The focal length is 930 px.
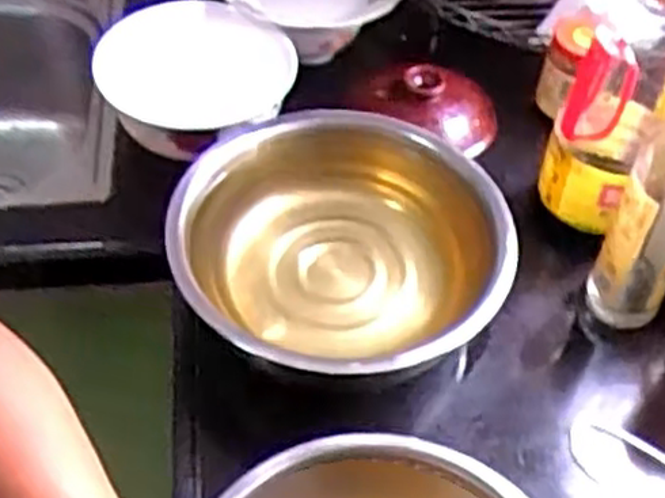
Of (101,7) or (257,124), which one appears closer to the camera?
(257,124)

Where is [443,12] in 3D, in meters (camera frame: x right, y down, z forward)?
(0.122, -0.260, 1.010)

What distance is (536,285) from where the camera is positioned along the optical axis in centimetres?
86.2

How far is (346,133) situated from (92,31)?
437 mm

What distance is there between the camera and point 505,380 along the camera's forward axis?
758mm

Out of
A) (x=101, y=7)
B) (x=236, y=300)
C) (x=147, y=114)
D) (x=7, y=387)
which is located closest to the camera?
(x=7, y=387)

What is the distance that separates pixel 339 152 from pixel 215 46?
0.18 metres

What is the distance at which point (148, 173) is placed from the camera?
913 mm

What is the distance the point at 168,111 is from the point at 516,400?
1.267 ft

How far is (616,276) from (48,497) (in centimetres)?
50.2

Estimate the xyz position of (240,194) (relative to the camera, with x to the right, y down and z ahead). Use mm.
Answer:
(-77, -46, 780)

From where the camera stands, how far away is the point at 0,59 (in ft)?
3.83

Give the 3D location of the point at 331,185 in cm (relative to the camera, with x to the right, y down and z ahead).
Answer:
(-0.1, -5.5, 80.3)

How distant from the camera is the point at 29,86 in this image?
1.17 metres

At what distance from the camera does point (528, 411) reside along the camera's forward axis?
0.73m

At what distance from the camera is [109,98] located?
2.729ft

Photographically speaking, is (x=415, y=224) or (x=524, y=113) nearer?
(x=415, y=224)

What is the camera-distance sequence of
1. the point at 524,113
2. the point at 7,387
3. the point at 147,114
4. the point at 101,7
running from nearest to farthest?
the point at 7,387, the point at 147,114, the point at 524,113, the point at 101,7

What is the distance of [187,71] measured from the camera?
88.0 cm

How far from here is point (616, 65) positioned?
72.6 cm

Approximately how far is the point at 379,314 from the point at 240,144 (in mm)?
194

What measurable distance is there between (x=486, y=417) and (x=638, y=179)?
8.50 inches
